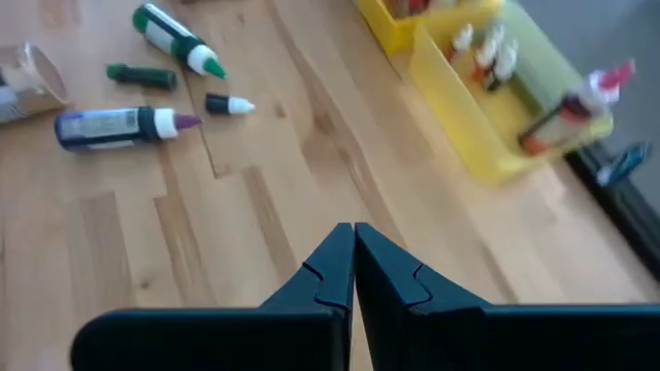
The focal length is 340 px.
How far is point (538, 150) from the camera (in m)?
0.350
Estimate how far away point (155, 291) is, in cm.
27.1
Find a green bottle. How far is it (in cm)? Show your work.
Location: (163, 31)
Edge pixels: (172, 55), (189, 31)
Size in the image = sqrt((189 - 172)^2 + (55 - 31)^2) = 29 px
True size: about 3.1 cm
Distance = focal length * true size / size in the image = 340 * 3.1 / 29 = 36.3 cm
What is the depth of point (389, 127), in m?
0.360
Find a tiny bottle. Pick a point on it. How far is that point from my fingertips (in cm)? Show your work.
Where the fingertips would meet: at (360, 240), depth: about 10.9 cm
Tiny bottle: at (104, 129), depth: about 29.2 cm
Forward = object depth - fingertip depth = 29.2 - 10.9 = 18.3 cm
Right of the fingertips: about -20.7 cm
Down from the fingertips: about -6.6 cm
Distance = sqrt(forward^2 + right^2 + down^2) = sqrt(18.3^2 + (-20.7)^2 + (-6.6)^2) = 28.4 cm
